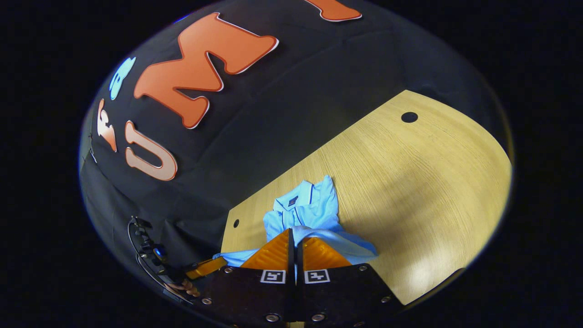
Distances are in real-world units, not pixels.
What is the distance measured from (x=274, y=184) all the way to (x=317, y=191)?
0.250 m

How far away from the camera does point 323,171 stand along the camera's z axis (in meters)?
0.436

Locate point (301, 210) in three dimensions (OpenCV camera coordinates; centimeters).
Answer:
(2.5, 12.9, 37.2)

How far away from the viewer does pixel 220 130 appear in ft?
1.230

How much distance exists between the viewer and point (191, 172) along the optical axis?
47.3 centimetres

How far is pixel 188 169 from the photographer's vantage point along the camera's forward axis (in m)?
0.457

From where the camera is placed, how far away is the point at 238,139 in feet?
1.368

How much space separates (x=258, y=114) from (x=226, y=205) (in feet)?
1.862

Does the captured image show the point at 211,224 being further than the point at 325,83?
Yes

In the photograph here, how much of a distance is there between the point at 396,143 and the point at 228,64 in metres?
0.459

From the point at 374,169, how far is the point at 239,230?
57.7cm

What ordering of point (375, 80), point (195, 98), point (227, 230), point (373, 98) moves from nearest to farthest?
point (195, 98)
point (375, 80)
point (373, 98)
point (227, 230)

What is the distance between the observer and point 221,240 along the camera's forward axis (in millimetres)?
726

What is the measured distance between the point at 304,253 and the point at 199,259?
1.086 metres

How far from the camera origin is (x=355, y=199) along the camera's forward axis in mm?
297

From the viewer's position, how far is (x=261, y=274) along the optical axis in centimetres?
6.0

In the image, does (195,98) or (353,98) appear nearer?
(195,98)

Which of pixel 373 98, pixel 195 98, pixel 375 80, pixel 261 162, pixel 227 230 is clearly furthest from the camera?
pixel 227 230

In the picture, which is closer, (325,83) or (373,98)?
(325,83)

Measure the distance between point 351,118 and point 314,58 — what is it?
25.5cm

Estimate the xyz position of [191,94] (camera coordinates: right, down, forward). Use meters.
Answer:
(-0.252, -0.209, 0.259)

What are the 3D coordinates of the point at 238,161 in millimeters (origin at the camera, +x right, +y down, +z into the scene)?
(-189, -25, 491)

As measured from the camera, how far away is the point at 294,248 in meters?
0.104
